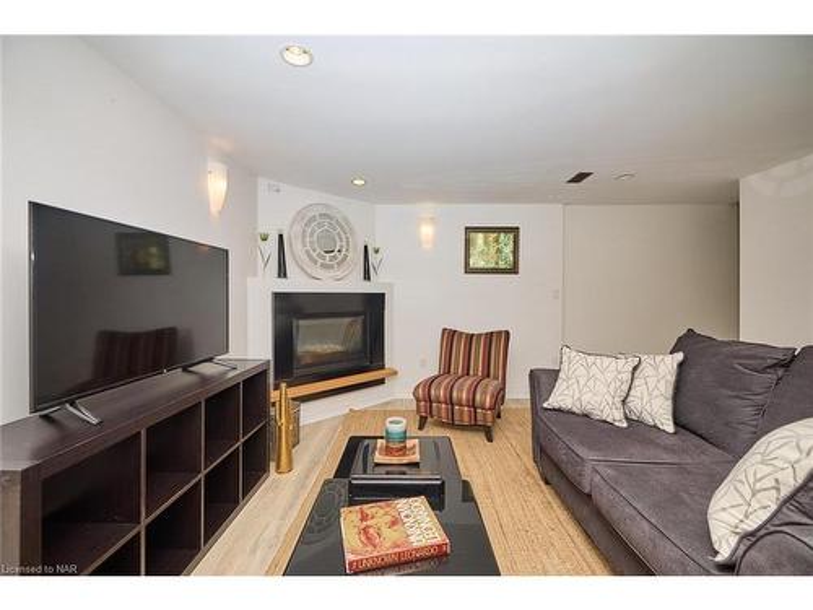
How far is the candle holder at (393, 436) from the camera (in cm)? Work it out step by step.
Edges: (395, 416), (395, 456)
Actual size ≈ 19.3 cm
Size in the image = 456 - 416 = 40 px
Focal length ≈ 370 px
Depth = focal length * actual size / size in the image = 370 * 19.3 / 40 = 178.5 cm
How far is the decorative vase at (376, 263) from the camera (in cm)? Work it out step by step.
Edges: (377, 245), (377, 276)
Actual size ≈ 35.3 cm
Size in the image = 276 - 245 = 31 px
Depth = focal length * actual size / size in the image = 370 * 35.3 / 31 = 421.3 cm
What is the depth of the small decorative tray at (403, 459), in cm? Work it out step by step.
Edges: (374, 453), (420, 451)
Actual size ≈ 22.0 cm
Size in the image = sqrt((420 - 374)^2 + (453 - 451)^2) = 46 px
Depth = focal length * actual size / size in the image = 370 * 22.0 / 46 = 177.0 cm
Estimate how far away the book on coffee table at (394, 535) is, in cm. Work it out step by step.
Edges: (341, 544), (442, 527)
Actual size ≈ 31.2 cm
Size in the image = sqrt((442 - 341)^2 + (544 - 527)^2) = 102 px
Depth = focal length * actual size / size in the image = 370 * 31.2 / 102 = 113.2 cm
